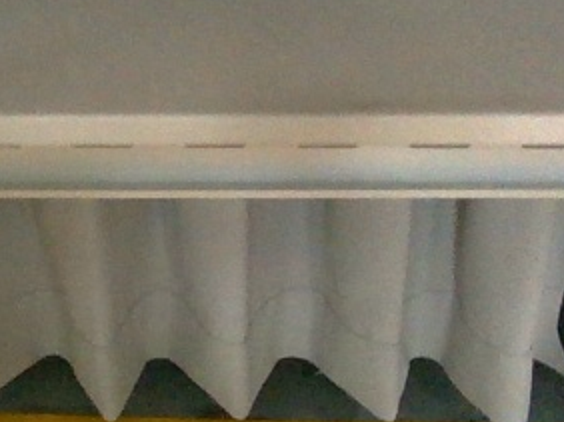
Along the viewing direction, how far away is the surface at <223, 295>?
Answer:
Somewhere near 81.8 cm.
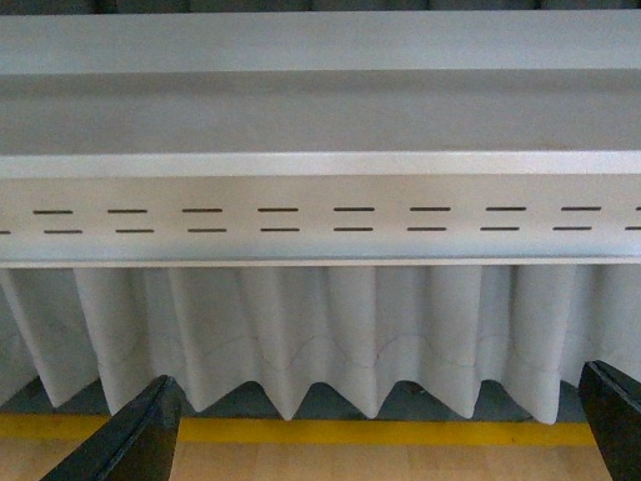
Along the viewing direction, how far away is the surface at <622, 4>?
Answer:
Somewhere near 59.5 cm.
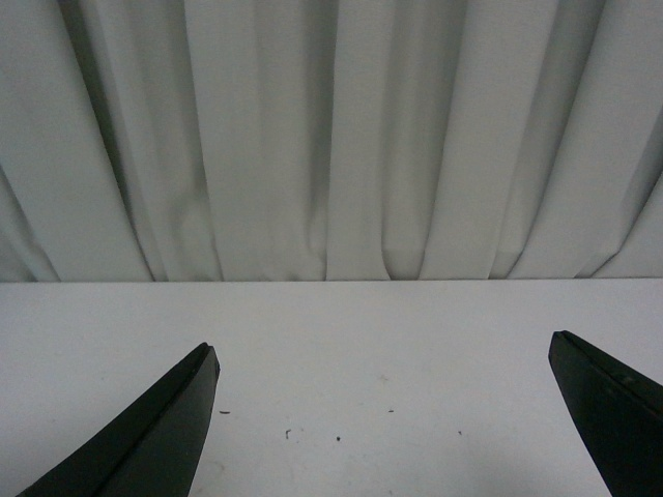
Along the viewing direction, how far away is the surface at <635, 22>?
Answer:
Somewhere near 35.6 cm.
